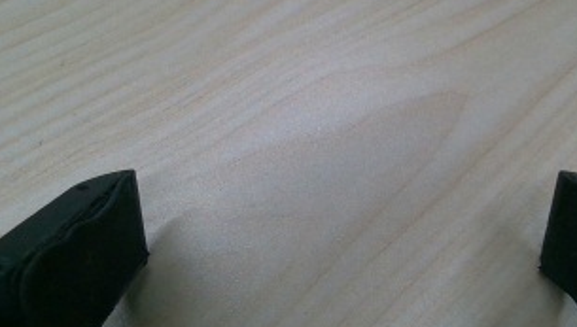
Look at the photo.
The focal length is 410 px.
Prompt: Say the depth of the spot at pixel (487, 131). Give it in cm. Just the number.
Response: 11.0

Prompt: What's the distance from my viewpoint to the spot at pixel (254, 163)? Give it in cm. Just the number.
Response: 10.9

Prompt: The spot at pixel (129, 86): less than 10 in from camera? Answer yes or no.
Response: yes

